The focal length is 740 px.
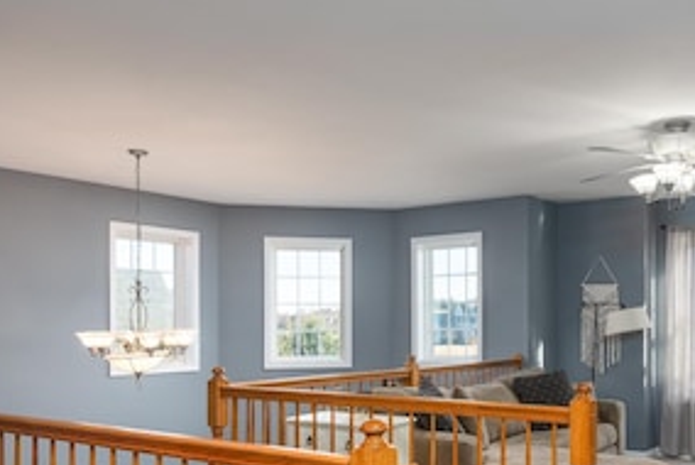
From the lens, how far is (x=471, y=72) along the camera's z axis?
3.40 meters

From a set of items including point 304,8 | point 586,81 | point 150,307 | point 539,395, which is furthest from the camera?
point 150,307

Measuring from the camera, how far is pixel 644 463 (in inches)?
150

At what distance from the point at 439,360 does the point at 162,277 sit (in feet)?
8.61

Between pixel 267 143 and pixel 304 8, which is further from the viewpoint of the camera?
pixel 267 143

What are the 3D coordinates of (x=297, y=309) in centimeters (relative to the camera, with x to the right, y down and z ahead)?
(-45, 77, 738)

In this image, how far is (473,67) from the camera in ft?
10.9

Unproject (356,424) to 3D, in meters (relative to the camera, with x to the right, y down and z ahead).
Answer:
(0.05, 1.00, 3.79)

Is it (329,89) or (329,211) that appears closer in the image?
(329,89)

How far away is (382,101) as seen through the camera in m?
3.92

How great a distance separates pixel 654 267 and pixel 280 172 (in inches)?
133

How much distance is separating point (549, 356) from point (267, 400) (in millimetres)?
3622

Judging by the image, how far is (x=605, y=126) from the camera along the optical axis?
416cm

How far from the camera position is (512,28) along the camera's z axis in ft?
9.46

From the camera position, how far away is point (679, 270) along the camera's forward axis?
6.21m

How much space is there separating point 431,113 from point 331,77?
29.8 inches

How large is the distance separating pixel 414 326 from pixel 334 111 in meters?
3.57

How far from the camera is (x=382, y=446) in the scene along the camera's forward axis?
1.70m

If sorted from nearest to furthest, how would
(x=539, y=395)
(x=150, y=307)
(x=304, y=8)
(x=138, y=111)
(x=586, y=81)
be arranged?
1. (x=304, y=8)
2. (x=586, y=81)
3. (x=138, y=111)
4. (x=539, y=395)
5. (x=150, y=307)

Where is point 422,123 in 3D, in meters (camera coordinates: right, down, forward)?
(0.45, -0.61, 4.32)

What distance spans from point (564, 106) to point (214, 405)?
8.05 feet

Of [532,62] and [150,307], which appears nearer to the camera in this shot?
[532,62]

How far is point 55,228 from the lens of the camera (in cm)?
616
